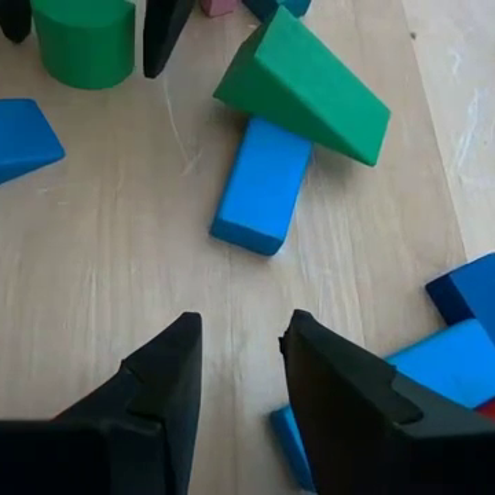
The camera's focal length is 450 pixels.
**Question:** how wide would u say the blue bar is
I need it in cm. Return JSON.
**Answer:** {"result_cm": 2.4}

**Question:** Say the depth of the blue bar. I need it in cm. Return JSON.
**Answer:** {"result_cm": 15.3}

